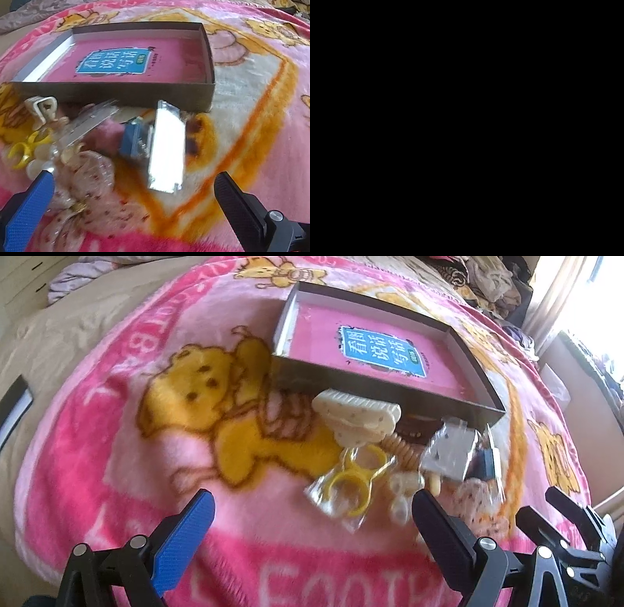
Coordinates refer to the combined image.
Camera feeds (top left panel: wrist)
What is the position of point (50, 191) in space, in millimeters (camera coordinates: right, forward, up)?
(-60, 100, -39)

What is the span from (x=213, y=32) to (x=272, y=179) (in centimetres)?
36.8

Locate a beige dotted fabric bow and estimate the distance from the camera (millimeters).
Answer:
[87,175], 158 millimeters

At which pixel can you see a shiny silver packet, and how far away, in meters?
(166,146), 0.183 meters

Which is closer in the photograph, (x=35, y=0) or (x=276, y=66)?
(x=276, y=66)

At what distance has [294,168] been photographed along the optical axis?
17.7 cm

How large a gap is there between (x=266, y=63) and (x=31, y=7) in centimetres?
113.9

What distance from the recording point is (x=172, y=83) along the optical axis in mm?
215

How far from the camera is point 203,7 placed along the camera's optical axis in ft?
1.867

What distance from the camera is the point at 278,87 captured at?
26.3cm

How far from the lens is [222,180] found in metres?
0.104

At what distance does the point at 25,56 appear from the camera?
15.59 inches

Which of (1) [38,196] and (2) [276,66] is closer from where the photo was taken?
(1) [38,196]

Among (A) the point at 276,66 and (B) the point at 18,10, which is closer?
(A) the point at 276,66

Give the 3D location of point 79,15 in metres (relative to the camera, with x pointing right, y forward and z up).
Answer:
(-0.254, 0.569, 0.380)

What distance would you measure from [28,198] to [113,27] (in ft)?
1.334

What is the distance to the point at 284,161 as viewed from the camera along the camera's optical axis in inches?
7.26

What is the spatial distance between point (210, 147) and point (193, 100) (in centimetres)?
6.0

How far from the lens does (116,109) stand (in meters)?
0.189
